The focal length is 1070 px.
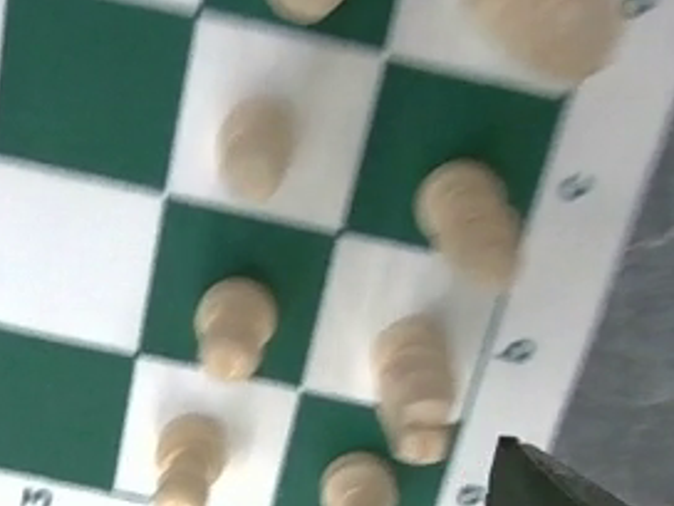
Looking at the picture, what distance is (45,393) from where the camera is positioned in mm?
234

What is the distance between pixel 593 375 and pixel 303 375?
0.064 meters

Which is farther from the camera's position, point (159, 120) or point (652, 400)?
point (652, 400)

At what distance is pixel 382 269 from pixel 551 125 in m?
0.044

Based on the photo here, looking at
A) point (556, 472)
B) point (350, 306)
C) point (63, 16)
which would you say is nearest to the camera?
point (556, 472)

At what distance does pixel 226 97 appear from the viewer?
214 millimetres

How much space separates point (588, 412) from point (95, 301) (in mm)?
112

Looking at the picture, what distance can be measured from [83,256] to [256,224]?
0.038m

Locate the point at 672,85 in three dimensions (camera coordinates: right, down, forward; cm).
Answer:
(6.4, -3.2, 21.6)

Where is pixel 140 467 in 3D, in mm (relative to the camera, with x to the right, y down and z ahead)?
(-46, 50, 242)

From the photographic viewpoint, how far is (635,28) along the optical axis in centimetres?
21.3

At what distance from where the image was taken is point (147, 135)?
0.216 m

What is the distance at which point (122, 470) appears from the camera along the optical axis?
0.242 metres

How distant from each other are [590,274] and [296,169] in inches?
2.59

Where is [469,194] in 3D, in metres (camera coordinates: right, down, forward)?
(0.025, -0.011, 0.209)

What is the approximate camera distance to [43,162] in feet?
0.712

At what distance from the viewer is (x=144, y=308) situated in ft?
0.750

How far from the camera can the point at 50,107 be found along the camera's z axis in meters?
0.213

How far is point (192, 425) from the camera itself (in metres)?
0.237

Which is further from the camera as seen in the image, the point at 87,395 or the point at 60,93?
the point at 87,395

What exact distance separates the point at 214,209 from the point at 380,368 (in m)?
0.049

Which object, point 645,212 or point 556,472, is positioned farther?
point 645,212

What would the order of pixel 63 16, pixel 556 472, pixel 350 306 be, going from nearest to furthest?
pixel 556 472 → pixel 63 16 → pixel 350 306
